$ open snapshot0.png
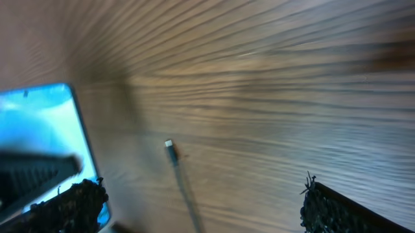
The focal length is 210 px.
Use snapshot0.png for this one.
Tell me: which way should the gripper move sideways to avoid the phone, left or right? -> right
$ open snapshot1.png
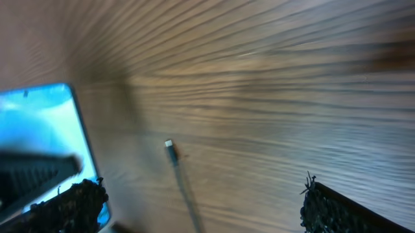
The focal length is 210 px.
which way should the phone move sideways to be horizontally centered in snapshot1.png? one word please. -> right
